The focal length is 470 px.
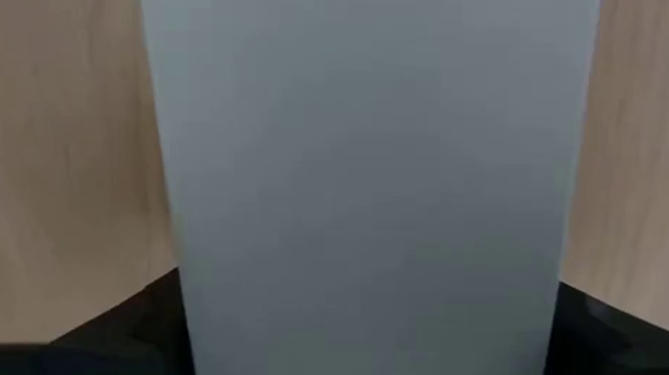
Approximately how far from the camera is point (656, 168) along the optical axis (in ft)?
0.41

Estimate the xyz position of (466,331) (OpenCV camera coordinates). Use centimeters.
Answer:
(1.9, 2.1, 6.9)

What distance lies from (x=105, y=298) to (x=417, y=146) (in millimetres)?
101

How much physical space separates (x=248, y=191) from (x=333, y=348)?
0.090 feet

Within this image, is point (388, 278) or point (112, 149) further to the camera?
point (112, 149)

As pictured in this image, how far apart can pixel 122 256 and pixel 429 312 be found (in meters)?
0.09

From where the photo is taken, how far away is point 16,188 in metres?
0.11

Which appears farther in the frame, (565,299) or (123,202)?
(123,202)

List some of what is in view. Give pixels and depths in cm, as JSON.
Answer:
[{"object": "white cover", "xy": [195, 274], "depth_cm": 6.4}]

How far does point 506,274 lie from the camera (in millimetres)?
65

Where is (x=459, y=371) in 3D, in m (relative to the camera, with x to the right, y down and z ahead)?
(0.018, 0.027, 0.071)

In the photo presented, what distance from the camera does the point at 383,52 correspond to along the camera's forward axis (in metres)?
0.05

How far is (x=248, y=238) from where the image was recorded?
0.204 ft

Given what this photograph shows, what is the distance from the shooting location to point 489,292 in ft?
0.22

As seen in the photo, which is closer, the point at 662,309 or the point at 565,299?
the point at 565,299

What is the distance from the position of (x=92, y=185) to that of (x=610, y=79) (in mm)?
131

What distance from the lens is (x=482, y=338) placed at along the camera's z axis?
69 millimetres

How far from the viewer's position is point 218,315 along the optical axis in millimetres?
66
